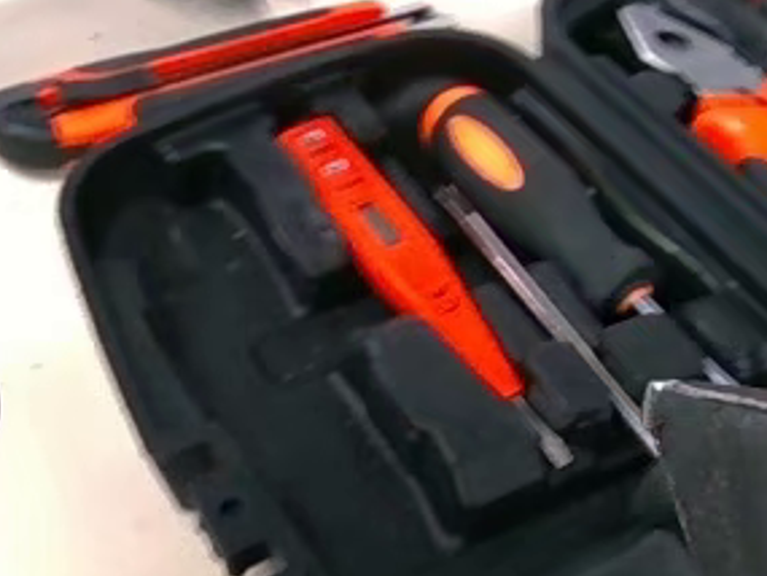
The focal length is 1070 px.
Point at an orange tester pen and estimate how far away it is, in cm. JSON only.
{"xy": [399, 246], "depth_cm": 26.1}
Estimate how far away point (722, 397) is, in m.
0.09
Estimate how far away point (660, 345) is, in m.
0.24
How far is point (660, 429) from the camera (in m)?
0.10
